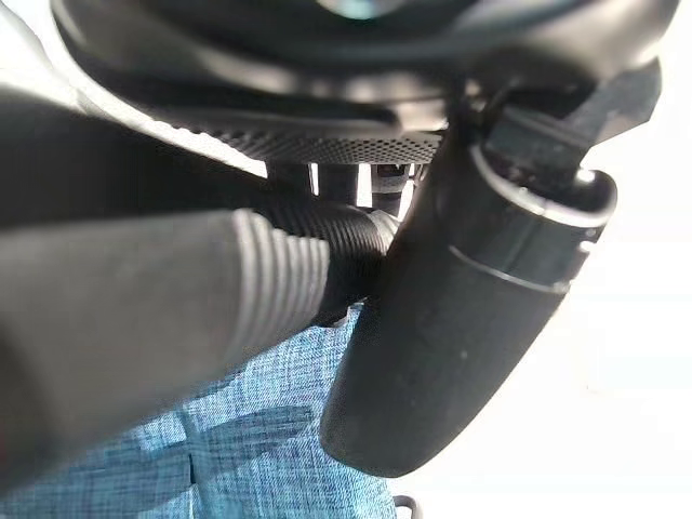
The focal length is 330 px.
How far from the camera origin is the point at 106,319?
0.127 feet

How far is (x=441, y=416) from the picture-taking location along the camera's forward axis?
0.07 m

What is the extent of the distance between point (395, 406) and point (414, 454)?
0.57 inches

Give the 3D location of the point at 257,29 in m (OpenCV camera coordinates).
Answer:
(-0.012, -0.028, 0.039)

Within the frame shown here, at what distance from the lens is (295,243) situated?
0.218 feet

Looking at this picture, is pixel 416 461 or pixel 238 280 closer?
pixel 238 280

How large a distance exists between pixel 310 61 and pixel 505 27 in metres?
0.02

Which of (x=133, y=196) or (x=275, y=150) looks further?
(x=275, y=150)

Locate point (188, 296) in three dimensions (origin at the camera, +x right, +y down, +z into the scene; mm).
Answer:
(-25, 4, 47)

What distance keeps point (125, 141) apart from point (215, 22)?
0.02 m

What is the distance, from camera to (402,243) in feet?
0.21

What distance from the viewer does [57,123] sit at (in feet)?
0.12

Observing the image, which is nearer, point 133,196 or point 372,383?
point 133,196

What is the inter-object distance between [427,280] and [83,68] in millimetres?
61

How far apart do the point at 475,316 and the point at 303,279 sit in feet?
0.11

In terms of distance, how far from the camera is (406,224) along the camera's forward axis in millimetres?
64

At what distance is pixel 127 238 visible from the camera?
1.61 inches

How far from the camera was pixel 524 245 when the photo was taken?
0.05m

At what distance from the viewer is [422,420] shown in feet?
0.23

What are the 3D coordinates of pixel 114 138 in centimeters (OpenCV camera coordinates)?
(-3.2, -1.7, 4.3)

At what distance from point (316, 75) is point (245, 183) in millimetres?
26
